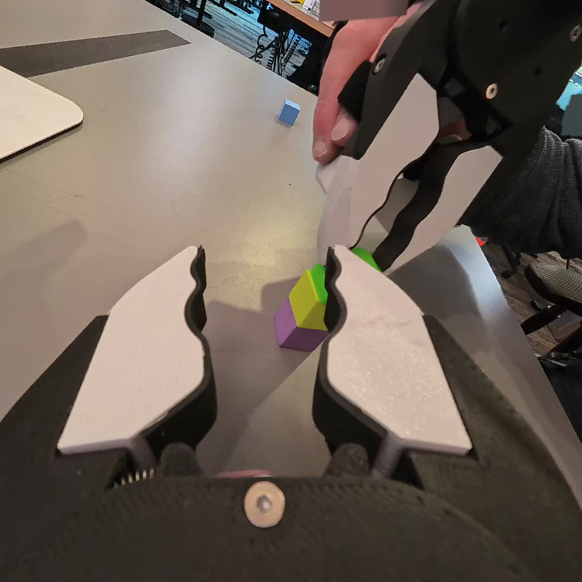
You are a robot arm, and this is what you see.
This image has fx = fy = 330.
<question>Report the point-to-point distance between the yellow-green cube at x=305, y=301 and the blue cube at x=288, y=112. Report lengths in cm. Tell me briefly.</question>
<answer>roughly 41.2 cm</answer>
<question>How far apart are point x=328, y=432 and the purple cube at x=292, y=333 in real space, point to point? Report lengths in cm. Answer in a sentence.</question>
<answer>It comes to 12.8 cm.</answer>
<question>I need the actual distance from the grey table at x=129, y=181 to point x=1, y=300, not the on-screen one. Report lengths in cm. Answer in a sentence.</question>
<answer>My estimate is 13.7 cm.</answer>
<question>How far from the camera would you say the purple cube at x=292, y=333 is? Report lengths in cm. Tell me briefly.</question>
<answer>Approximately 20.5 cm.</answer>
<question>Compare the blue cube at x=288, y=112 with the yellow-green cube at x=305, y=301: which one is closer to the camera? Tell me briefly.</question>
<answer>Closer: the yellow-green cube</answer>
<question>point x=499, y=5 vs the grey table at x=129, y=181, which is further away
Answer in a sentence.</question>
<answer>My answer is the grey table at x=129, y=181.</answer>
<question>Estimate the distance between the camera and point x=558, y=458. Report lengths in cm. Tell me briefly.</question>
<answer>Depth: 27.6 cm.</answer>
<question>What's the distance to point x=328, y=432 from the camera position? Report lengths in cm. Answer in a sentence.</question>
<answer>The camera is 7.7 cm from point x=328, y=432.</answer>
